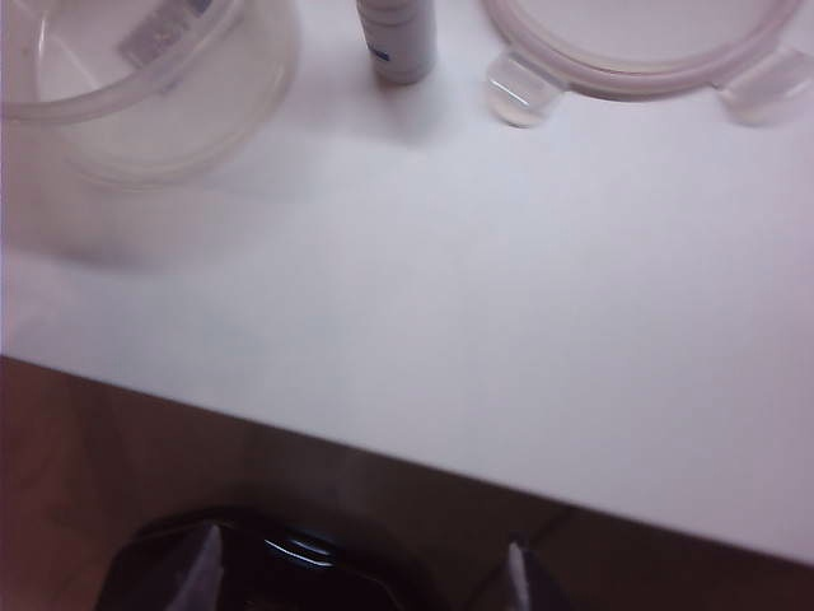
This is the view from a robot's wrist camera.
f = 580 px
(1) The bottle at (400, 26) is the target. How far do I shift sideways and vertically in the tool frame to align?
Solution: 0.1 cm left, then 5.5 cm up
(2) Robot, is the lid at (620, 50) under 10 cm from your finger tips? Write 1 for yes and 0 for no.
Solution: 0
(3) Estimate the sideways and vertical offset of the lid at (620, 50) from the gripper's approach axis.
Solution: 9.9 cm right, then 4.1 cm up
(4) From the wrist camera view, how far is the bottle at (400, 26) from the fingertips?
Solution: 20.3 cm
